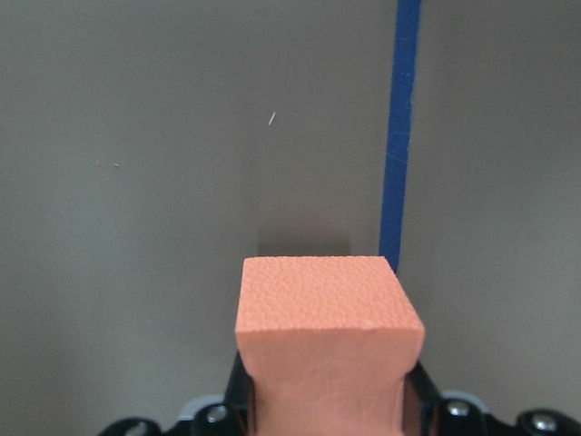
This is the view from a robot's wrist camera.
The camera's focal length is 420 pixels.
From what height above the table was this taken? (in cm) 18.6
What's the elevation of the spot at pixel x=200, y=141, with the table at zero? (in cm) 0.0
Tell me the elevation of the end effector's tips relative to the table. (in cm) 4.1
